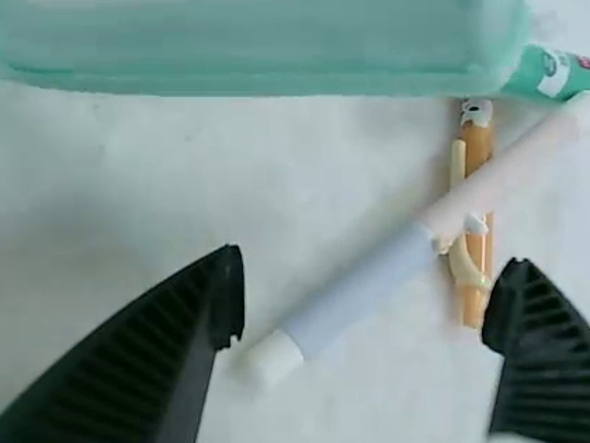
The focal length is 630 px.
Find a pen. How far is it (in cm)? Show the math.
Position in the image: (354, 296)
Edge pixels: (414, 220), (440, 253)
Size in pixels = sqrt((440 - 414)**2 + (253 - 220)**2) = 42 px
Real size ~ 1.2 cm
Distance = focal length * real size / size in pixels = 630 * 1.2 / 42 = 18.0 cm
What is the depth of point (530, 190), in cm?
21.9
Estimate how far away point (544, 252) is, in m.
0.212
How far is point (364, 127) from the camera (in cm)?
21.0
